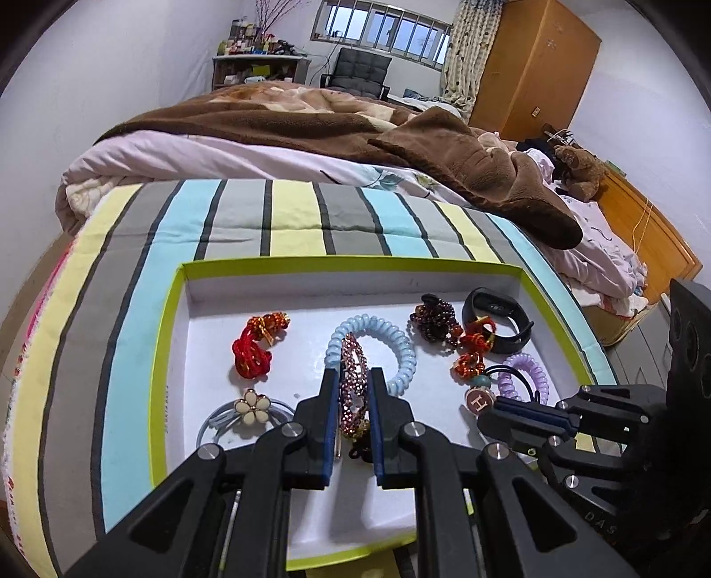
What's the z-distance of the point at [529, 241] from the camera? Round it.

34 centimetres

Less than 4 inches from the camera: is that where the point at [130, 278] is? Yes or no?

no

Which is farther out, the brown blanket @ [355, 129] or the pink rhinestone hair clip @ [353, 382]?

the brown blanket

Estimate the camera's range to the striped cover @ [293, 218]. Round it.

23 centimetres

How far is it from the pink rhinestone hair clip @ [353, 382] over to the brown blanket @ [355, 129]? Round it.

65 centimetres

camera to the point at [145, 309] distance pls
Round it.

14 centimetres

